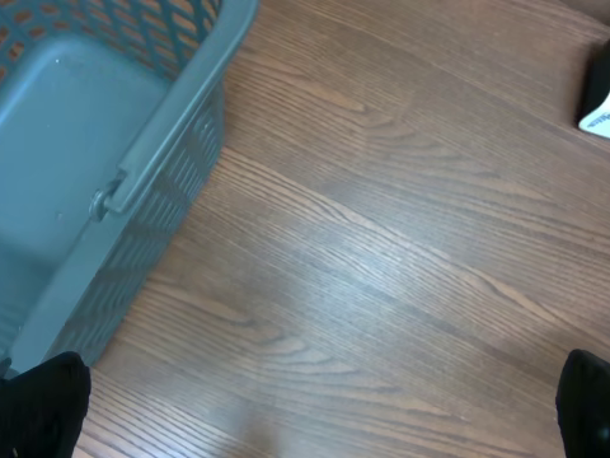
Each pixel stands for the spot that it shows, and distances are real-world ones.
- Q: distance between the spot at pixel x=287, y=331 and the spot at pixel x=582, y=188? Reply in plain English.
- The spot at pixel x=582, y=188 lies at a distance from the spot at pixel x=287, y=331 of about 403 millimetres.
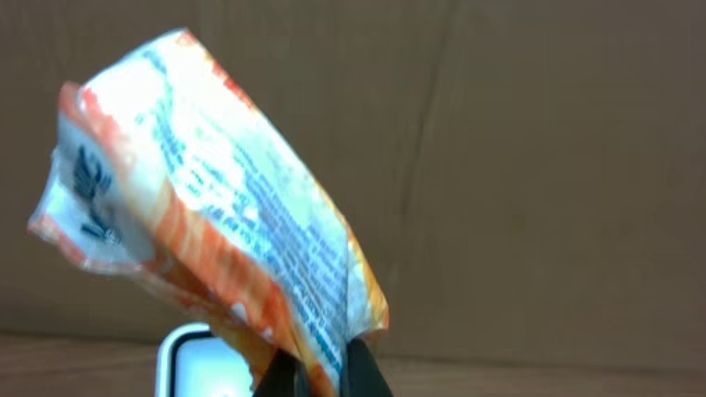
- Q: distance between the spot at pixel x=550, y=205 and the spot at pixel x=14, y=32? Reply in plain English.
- The spot at pixel x=14, y=32 lies at a distance from the spot at pixel x=550, y=205 of about 380 millimetres.
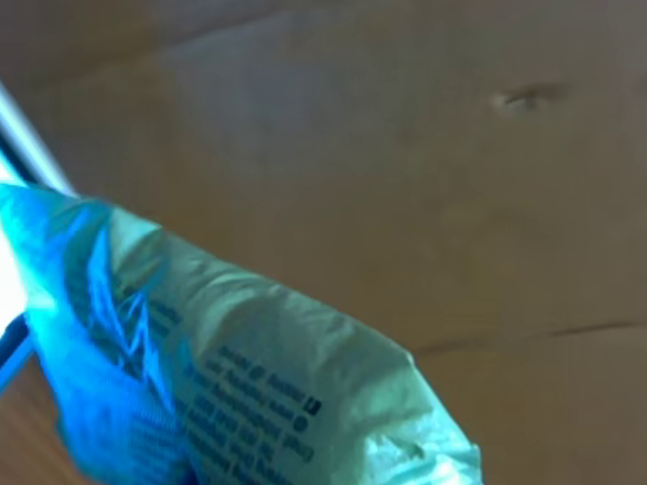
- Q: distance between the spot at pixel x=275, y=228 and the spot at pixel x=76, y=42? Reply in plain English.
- The spot at pixel x=76, y=42 lies at a distance from the spot at pixel x=275, y=228 of about 96 millimetres.
